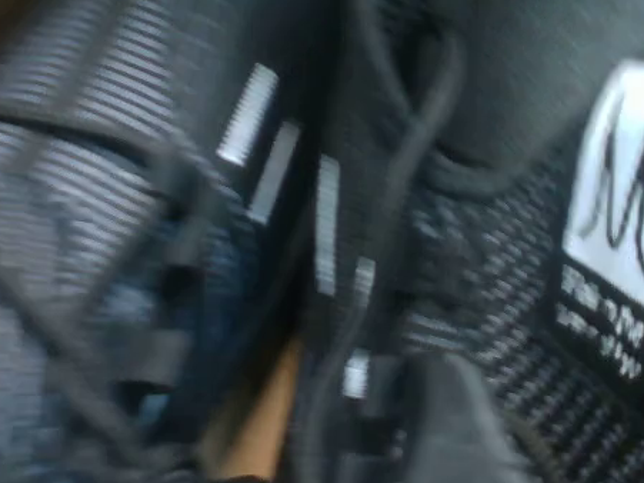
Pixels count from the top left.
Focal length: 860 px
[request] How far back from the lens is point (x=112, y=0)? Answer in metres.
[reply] 0.195 metres
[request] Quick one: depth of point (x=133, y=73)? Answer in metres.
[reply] 0.183 metres
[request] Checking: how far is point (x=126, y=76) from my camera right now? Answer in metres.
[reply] 0.182 metres
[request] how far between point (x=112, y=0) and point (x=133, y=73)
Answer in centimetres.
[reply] 2.4 centimetres
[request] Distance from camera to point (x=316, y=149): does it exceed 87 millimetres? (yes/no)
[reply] Yes
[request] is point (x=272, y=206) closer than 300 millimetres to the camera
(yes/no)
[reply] Yes
